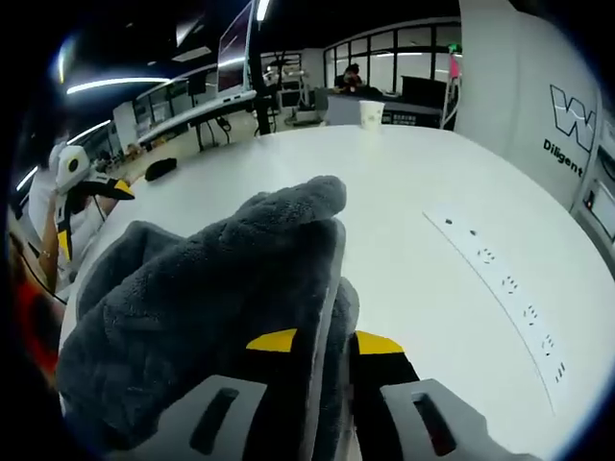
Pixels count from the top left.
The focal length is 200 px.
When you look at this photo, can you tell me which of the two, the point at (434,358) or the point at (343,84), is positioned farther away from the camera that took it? The point at (343,84).
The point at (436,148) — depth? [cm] 42.7 cm.
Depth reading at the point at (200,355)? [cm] 9.9 cm.
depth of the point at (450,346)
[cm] 10.8 cm.
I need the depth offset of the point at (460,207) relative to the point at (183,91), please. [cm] -395.3 cm.
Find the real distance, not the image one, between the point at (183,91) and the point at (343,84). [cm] 573.0 cm.
